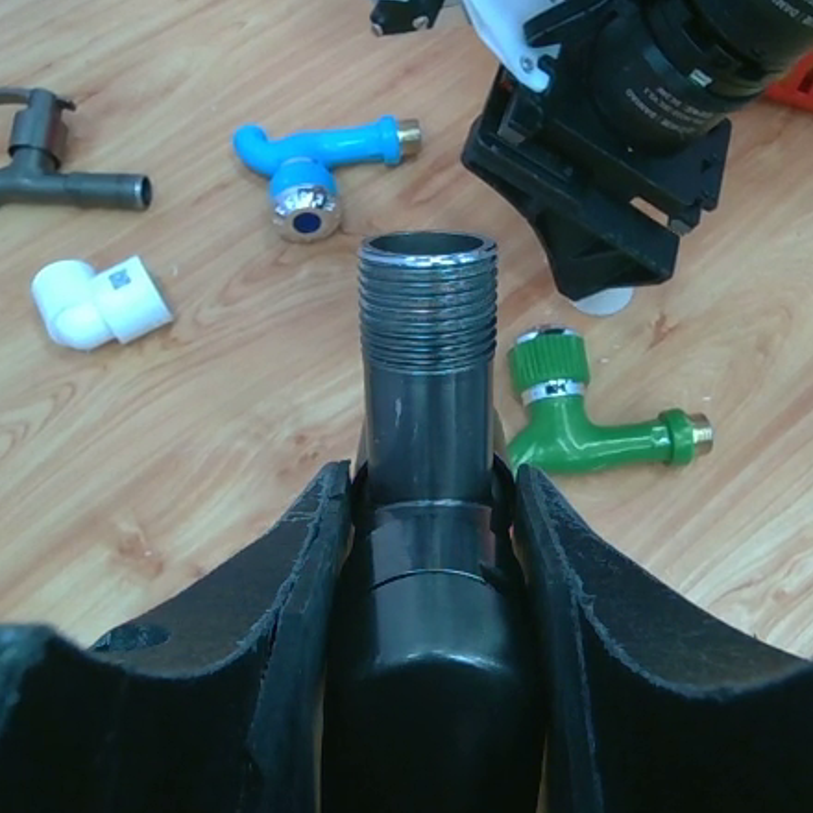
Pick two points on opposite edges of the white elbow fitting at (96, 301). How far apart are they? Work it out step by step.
Physical span ≈ 5.8 cm
Opposite edges: (41, 312), (155, 290)
Apparent span = √((155 − 41)² + (312 − 290)²) = 116 px
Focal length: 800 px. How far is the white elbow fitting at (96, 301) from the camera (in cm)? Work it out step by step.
Depth = focal length × physical span / apparent span = 800 × 5.8 / 116 = 40.0 cm
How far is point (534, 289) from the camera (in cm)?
43.4
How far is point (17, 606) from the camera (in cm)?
35.8
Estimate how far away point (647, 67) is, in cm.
26.9
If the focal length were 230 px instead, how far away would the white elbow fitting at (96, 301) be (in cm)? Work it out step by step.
Depth = focal length × physical span / apparent span = 230 × 5.8 / 116 = 11.5 cm
